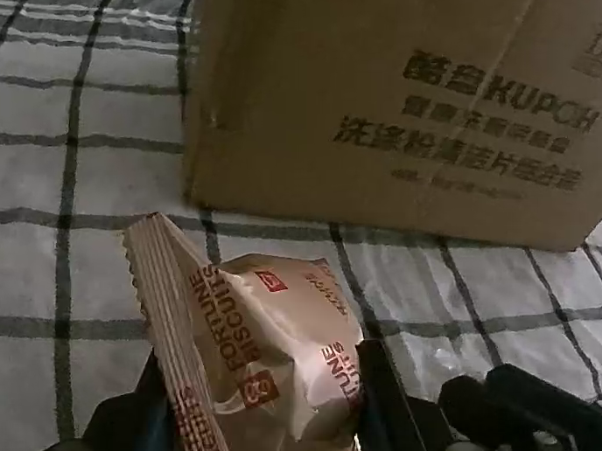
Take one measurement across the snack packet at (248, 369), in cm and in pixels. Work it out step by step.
Physical size ≈ 4.0 cm
Opposite edges: (167, 389), (357, 343)
Size in the image = sqrt((357 - 167)^2 + (389 - 343)^2) = 195 px
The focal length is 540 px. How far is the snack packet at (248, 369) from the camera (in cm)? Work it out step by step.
Distance from the camera = focal length * physical size / size in the image = 540 * 4.0 / 195 = 11.1 cm
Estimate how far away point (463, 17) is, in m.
0.172
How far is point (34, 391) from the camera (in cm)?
15.4
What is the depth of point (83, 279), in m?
0.191
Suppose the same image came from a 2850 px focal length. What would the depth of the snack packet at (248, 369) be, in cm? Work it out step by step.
Distance from the camera = focal length * physical size / size in the image = 2850 * 4.0 / 195 = 58.5 cm
